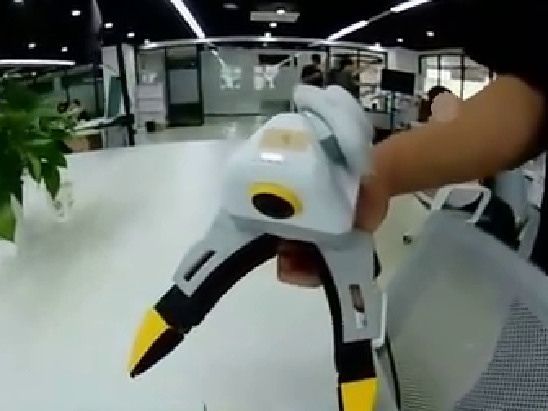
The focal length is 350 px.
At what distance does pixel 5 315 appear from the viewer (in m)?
0.350

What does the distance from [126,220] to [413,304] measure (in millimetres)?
576

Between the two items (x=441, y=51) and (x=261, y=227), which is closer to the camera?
(x=261, y=227)

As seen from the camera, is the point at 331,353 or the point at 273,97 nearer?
the point at 331,353

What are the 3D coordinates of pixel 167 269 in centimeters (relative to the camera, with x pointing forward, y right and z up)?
(49.3, -16.0, -9.5)

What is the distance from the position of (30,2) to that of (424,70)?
6.619 metres

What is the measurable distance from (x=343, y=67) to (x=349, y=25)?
2.795ft

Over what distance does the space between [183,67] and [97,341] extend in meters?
6.377

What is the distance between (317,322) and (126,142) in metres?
1.830

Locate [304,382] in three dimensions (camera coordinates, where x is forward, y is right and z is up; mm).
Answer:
(303, 35, -168)

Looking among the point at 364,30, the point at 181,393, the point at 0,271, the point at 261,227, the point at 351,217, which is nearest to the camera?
the point at 351,217

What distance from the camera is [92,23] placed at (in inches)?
57.28

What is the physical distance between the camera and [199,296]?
21.5 cm

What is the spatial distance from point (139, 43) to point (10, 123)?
6.241 metres

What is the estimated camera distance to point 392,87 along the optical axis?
16.025ft

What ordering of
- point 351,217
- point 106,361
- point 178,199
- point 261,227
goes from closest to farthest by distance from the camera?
point 351,217
point 261,227
point 106,361
point 178,199

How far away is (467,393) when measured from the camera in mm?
249

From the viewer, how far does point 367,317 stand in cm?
18.6

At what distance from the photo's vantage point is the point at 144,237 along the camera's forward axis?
0.603 metres

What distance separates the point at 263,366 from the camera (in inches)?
12.62

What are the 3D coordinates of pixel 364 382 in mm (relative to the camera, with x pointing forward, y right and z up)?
(170, 55, -94)

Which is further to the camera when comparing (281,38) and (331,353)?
(281,38)

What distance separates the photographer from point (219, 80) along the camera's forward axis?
19.805 feet
